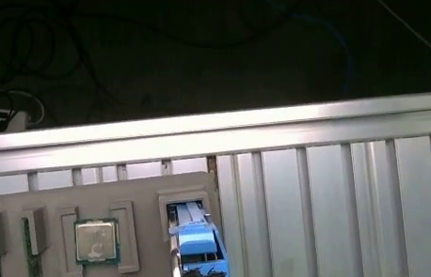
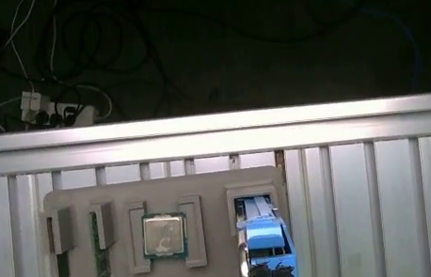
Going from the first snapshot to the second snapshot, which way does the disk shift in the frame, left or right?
right

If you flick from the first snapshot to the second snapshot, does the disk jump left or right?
right

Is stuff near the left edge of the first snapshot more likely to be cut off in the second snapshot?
no

